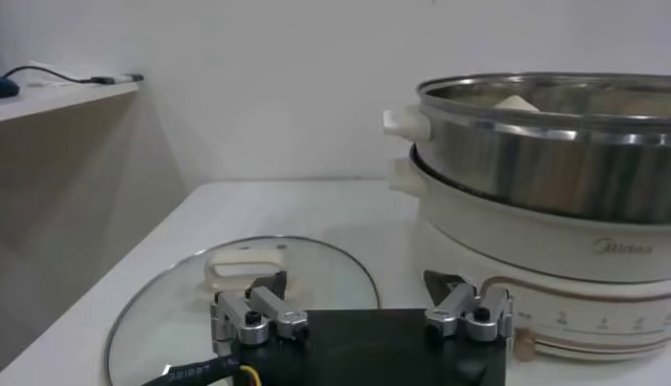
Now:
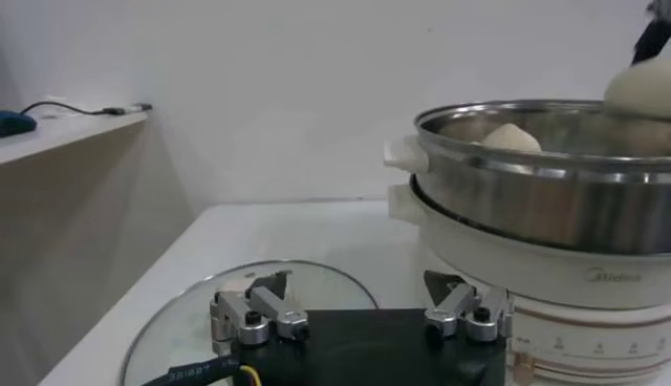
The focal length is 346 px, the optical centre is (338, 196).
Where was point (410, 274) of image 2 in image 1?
[409, 251]
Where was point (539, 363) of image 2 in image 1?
[540, 339]
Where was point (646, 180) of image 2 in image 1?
[662, 142]
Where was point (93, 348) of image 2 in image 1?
[80, 319]
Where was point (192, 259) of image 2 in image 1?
[184, 234]
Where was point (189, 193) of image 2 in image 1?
[183, 169]
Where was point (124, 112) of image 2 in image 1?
[113, 82]
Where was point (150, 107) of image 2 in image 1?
[141, 78]
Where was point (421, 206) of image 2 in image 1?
[422, 175]
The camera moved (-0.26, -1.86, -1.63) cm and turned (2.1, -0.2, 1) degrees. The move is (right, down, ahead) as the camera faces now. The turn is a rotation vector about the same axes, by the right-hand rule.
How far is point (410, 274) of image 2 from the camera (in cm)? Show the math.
In image 1: (409, 251)
Lens distortion: small
Corrected for the turn = (409, 251) rotated by (-2.1, 0.2, -1) degrees = (412, 263)
Parallax in y = 263 - 274 = -11 px
Pixels from centre = 263 - 196 = 67 px
Depth = (focal length * move down - pixels from centre * move ahead) / parallax = (346 * (-1.86) - 67 * (-1.63)) / (-11) = (-643.56 - (-109.21)) / (-11) = -534.35 / (-11) = 48.6 cm
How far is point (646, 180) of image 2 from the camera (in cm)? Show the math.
In image 1: (662, 142)
Lens distortion: small
Corrected for the turn = (662, 142) rotated by (-2.1, 0.2, -1) degrees = (662, 149)
Parallax in y = 149 - 180 = -31 px
Pixels from centre = 149 - 196 = -47 px
Depth = (focal length * move down - pixels from centre * move ahead) / parallax = (346 * (-1.86) - (-47) * (-1.63)) / (-31) = (-643.56 - 76.61) / (-31) = -720.17 / (-31) = 23.2 cm
